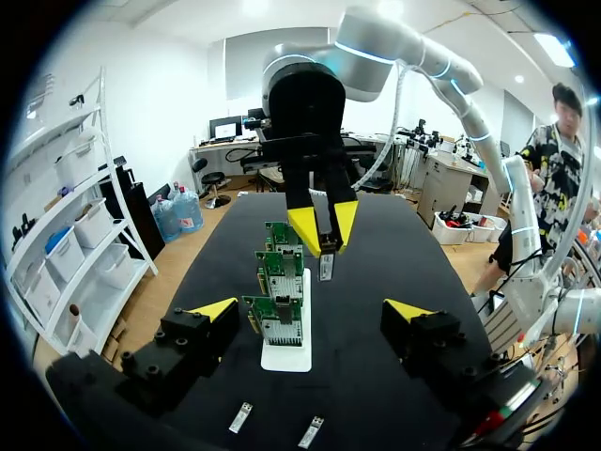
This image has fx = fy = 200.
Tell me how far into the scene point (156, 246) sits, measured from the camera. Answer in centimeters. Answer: about 149.4 centimeters
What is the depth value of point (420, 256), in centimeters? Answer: about 46.5 centimeters
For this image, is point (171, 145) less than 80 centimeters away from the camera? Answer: no
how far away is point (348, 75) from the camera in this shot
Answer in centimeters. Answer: about 21.2 centimeters
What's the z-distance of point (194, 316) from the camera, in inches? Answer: about 2.6 inches
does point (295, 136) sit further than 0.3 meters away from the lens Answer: no
